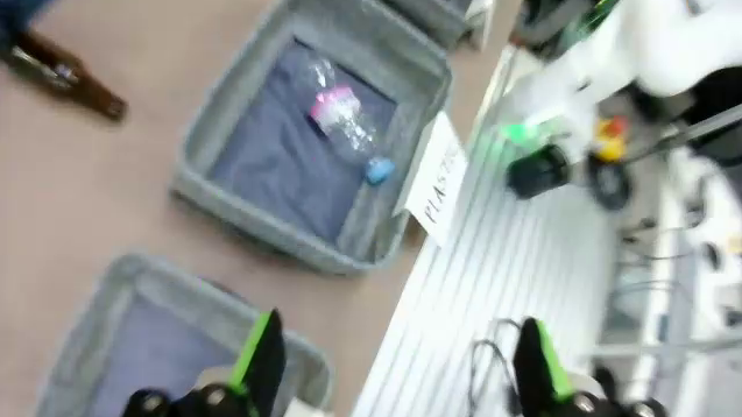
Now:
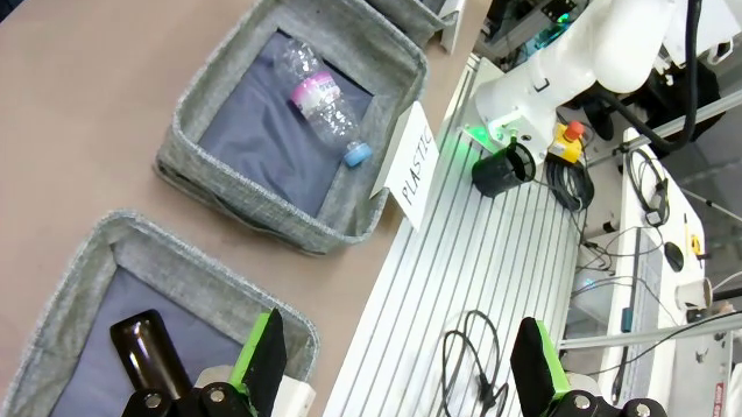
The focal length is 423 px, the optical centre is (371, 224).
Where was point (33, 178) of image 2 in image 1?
[50, 207]
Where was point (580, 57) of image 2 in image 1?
[617, 54]
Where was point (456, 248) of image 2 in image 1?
[488, 254]
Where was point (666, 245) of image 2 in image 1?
[704, 245]
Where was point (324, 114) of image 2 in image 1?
[343, 130]
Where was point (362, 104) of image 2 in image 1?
[386, 113]
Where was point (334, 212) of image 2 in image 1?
[355, 232]
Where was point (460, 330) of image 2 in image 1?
[490, 339]
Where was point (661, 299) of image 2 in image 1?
[697, 304]
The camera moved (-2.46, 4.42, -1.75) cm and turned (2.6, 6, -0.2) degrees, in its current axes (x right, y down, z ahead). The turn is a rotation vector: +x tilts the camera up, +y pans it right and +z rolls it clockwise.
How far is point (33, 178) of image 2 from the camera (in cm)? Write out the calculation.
Same point in image 1: (50, 207)
Lens distortion: too large to triangulate
Depth by eye ≈ 34.4 cm
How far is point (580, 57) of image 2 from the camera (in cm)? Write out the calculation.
Same point in image 1: (617, 54)
Lens distortion: too large to triangulate
Depth by eye ≈ 65.4 cm
